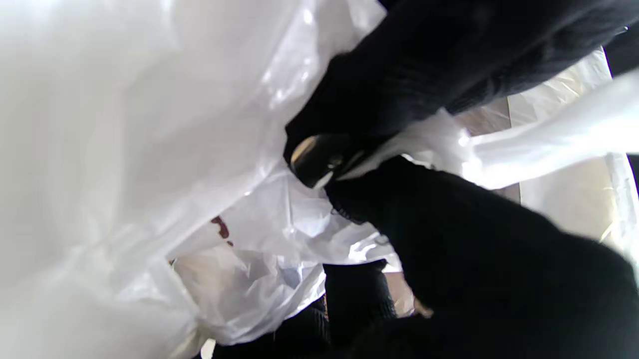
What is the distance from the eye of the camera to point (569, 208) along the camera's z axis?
0.539m

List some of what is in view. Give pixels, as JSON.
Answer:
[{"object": "bag", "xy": [125, 150]}]

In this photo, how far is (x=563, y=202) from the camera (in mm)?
548

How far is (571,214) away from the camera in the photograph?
0.532m

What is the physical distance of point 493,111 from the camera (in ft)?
2.212

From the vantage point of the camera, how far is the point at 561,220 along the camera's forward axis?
53.2cm

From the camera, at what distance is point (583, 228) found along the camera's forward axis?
0.512 meters

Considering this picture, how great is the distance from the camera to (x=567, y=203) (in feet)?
1.791
